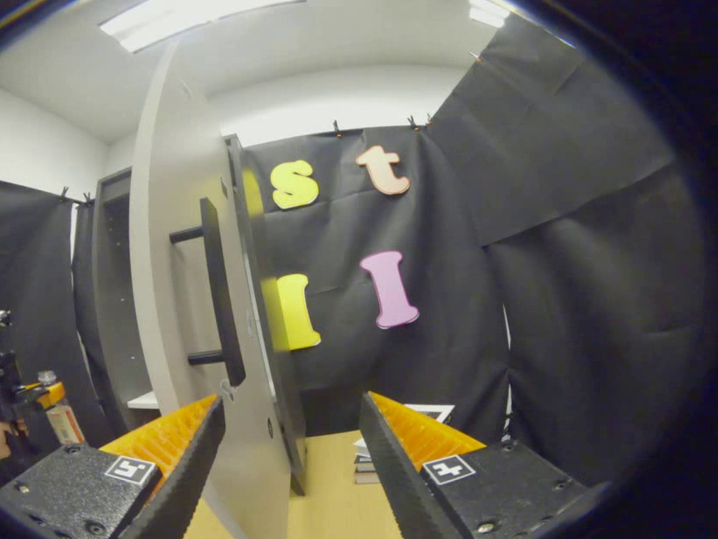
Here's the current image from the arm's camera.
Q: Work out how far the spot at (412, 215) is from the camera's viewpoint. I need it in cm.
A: Depth: 98.6cm.
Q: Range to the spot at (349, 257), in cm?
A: Close to 96.8cm.
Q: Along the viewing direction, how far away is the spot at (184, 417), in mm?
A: That's 92mm.
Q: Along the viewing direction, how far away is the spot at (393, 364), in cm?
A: 89.3cm.
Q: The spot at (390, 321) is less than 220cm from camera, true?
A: yes
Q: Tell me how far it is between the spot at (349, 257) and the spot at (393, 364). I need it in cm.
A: 44.3cm
